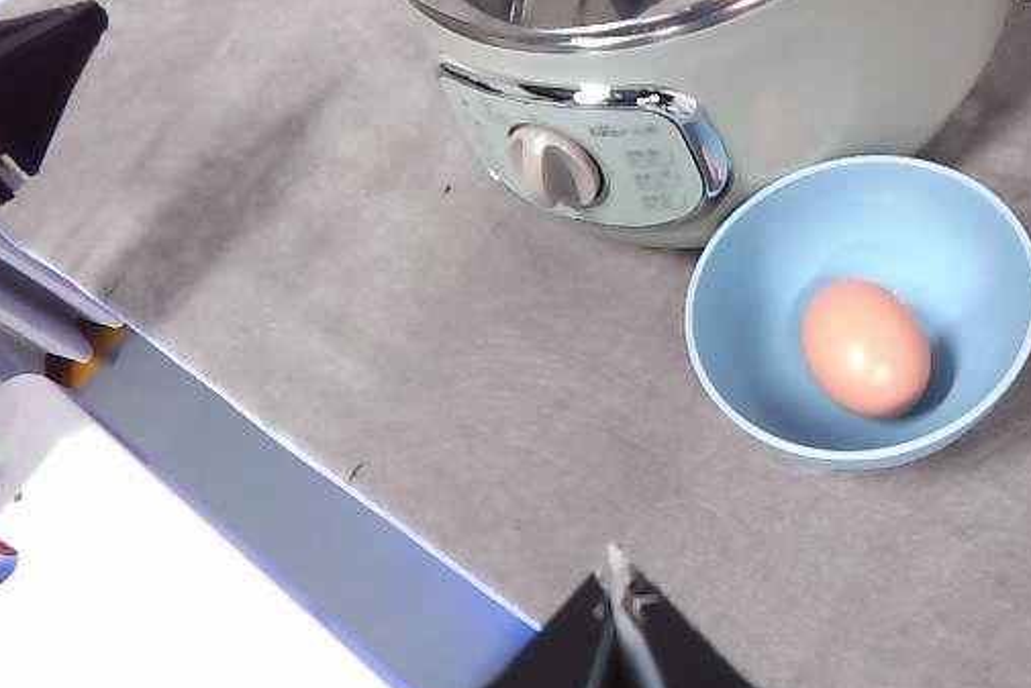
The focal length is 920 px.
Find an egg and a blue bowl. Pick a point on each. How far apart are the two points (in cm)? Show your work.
Egg: at (862, 341), depth ≈ 33.0 cm
Blue bowl: at (899, 223), depth ≈ 35.1 cm
Gap in the image plane ≈ 5.1 cm
Depth gap = 35.1 - 33.0 = 2.1 cm
Straight-line distance = √(gap in the image plane² + depth gap²) = √(5.1² + 2.1²) = 5.5 cm
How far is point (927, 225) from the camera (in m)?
0.35
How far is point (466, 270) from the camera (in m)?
0.46
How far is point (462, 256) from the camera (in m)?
0.46
